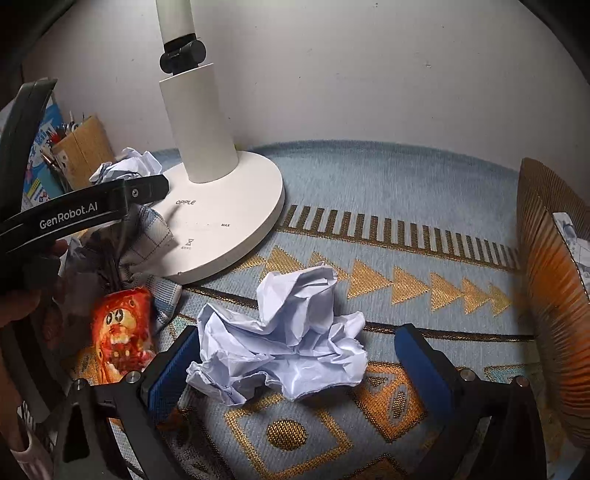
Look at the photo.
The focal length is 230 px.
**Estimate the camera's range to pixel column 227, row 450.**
8.1 cm.

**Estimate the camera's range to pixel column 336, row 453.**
7.8 cm.

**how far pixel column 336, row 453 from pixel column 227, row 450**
5.4 cm.

